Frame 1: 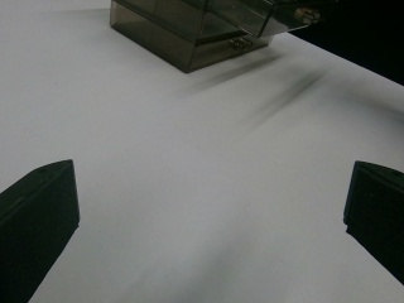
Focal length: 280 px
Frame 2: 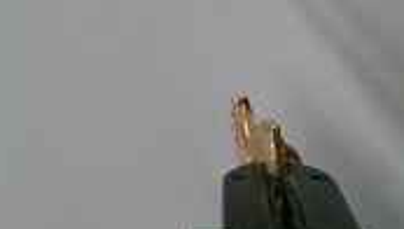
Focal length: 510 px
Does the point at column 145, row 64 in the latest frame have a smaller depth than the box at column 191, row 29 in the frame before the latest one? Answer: Yes.
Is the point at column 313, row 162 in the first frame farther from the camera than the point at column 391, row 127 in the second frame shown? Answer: Yes.
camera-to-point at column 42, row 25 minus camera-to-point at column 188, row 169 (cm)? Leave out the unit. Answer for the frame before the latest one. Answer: 8.9
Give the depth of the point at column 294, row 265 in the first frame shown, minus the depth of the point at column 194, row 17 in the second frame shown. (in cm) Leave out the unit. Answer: -3.0
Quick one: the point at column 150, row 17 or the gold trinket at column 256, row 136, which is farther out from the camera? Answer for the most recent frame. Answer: point at column 150, row 17
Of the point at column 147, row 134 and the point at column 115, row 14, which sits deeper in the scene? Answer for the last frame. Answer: point at column 115, row 14
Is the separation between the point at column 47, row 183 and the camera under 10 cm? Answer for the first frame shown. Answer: Yes.
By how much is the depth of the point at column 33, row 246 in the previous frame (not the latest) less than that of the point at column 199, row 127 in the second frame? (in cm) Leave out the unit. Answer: 11.3
